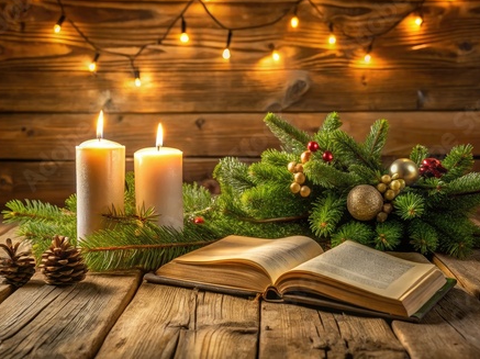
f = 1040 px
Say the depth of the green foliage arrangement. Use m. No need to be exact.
1.5 meters

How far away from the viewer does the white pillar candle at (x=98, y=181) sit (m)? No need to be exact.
1.4 meters

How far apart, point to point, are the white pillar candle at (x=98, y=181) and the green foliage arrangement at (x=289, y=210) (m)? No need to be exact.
0.3 meters

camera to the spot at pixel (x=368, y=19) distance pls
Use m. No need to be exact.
2.0 meters

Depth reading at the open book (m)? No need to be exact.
1.2 meters

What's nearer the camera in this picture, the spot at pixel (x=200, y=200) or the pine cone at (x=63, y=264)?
the pine cone at (x=63, y=264)

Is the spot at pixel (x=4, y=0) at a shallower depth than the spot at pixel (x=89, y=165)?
no

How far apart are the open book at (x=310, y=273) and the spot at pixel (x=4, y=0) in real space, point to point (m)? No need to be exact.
1.1 meters

